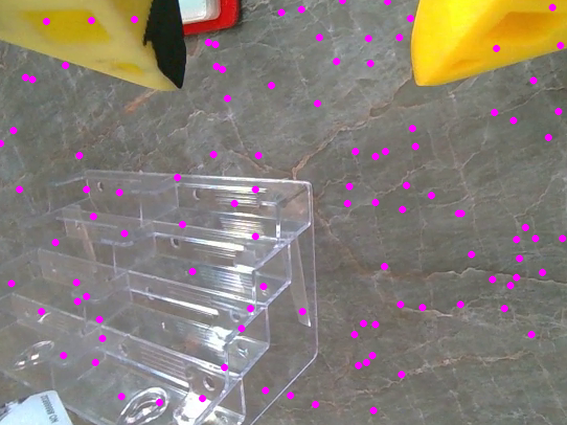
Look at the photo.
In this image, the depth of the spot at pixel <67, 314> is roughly 26 centimetres.
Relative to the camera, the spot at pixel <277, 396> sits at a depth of 26 centimetres.
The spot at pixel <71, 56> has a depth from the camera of 7 centimetres.
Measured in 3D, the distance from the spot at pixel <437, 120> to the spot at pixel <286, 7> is 9 centimetres.
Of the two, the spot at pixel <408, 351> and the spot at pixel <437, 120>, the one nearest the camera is the spot at pixel <437, 120>.
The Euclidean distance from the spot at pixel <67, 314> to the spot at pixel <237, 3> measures 21 centimetres.
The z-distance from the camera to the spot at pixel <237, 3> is 21 centimetres.
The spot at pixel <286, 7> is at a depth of 20 centimetres.
